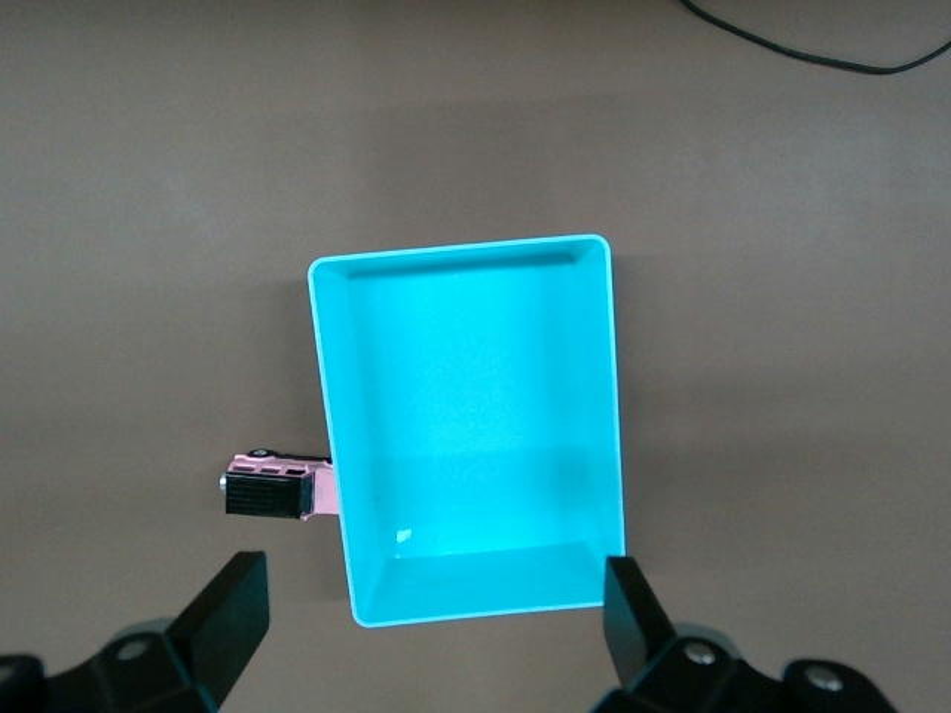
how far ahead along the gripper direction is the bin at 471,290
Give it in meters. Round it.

0.41 meters

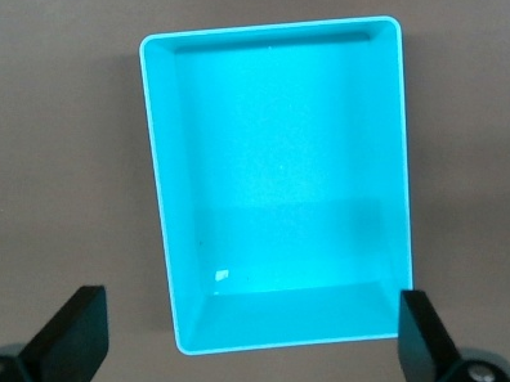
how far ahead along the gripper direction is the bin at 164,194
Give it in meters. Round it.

0.31 meters

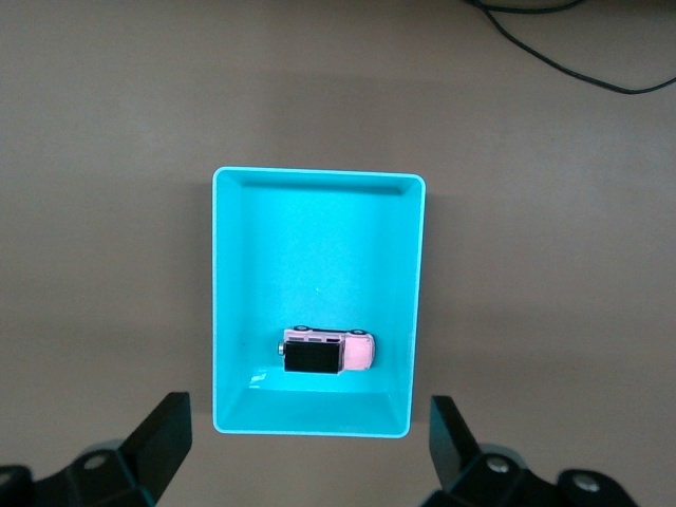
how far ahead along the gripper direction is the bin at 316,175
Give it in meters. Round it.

0.34 meters

